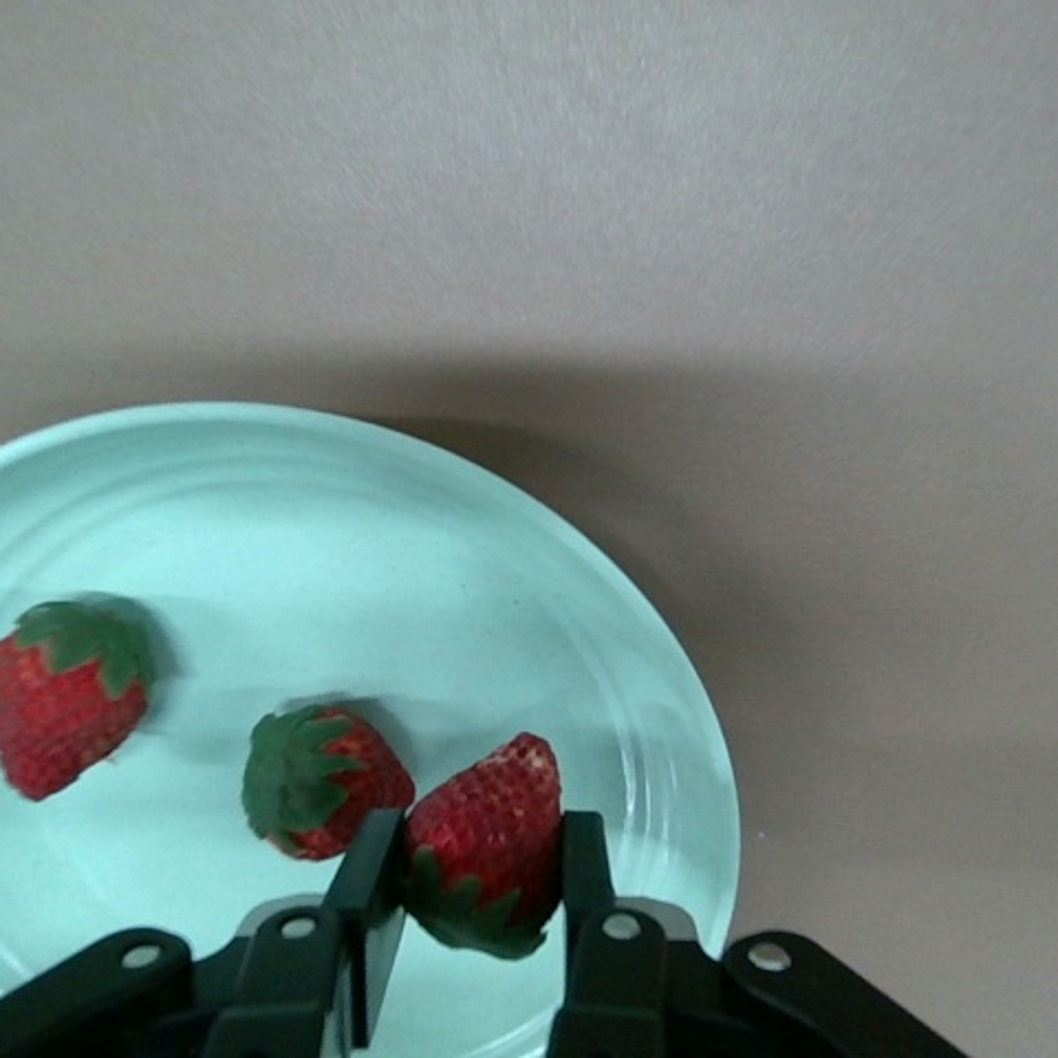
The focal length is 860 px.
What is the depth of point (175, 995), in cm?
10.7
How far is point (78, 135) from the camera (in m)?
0.161
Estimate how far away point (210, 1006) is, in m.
0.107
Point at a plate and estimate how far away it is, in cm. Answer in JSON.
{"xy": [314, 556], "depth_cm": 18.2}
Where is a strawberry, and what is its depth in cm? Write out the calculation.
Pixel: (486, 832)
Opposite edges: (480, 948), (485, 756)
Size in the image = √((485 - 480)² + (948 - 756)²) = 192 px
Physical size ≈ 3.1 cm
Depth = focal length × physical size / size in the image = 860 × 3.1 / 192 = 13.9 cm
